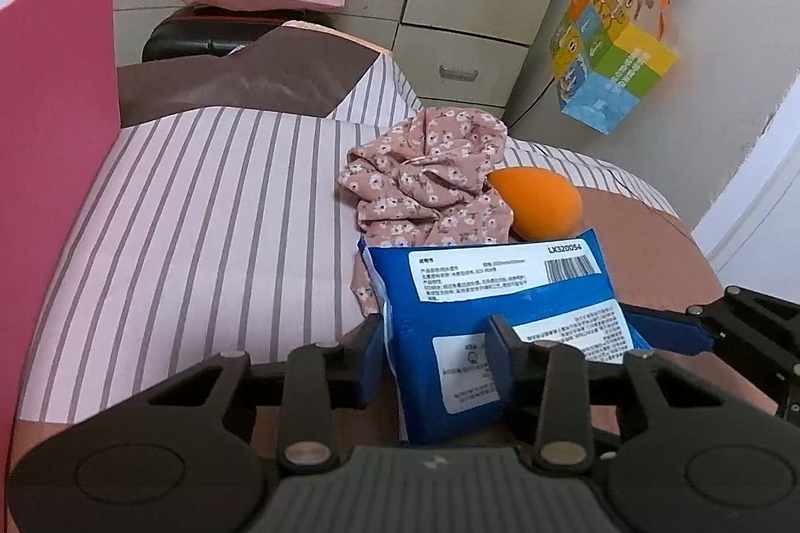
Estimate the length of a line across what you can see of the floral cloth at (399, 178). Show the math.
True size ~ 6.9 cm
Edge pixels: (338, 182), (486, 174)
Apparent size = sqrt((486 - 338)**2 + (182 - 174)**2) = 148 px
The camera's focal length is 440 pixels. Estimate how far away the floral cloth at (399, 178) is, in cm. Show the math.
Depth = focal length * true size / apparent size = 440 * 6.9 / 148 = 20.5 cm
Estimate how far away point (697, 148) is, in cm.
55.9
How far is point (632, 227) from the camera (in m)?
0.289
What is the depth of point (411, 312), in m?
0.153
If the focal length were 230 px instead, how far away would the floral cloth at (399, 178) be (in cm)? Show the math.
Depth = focal length * true size / apparent size = 230 * 6.9 / 148 = 10.7 cm
